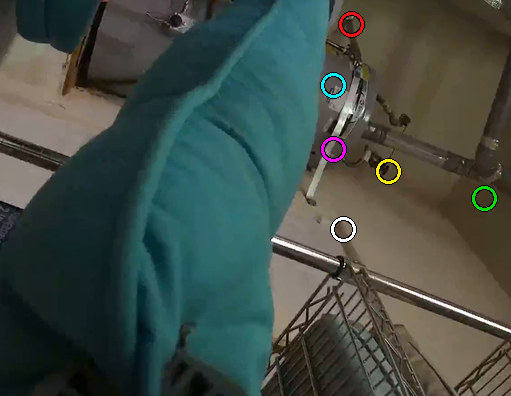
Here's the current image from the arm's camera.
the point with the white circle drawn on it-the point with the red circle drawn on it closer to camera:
the point with the white circle drawn on it
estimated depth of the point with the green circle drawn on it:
2.99 meters
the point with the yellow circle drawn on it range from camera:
2.87 meters
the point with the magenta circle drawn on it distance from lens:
2.35 meters
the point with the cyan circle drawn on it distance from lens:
2.25 meters
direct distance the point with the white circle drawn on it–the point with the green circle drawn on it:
1.34 meters
